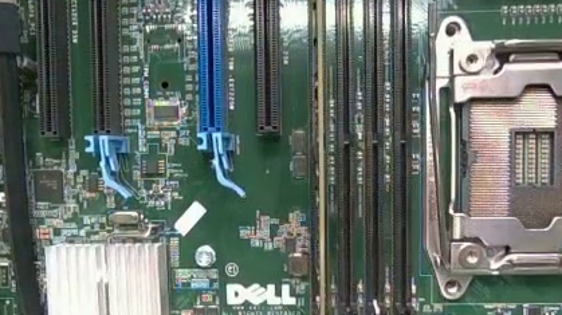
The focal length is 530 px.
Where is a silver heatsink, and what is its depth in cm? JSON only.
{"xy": [109, 308], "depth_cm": 19.5}
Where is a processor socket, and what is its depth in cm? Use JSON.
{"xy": [535, 118], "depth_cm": 18.8}
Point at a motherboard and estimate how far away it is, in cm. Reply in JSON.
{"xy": [345, 118], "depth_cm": 19.3}
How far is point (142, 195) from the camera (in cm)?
20.3
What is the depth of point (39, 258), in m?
0.207
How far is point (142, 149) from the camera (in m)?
0.202
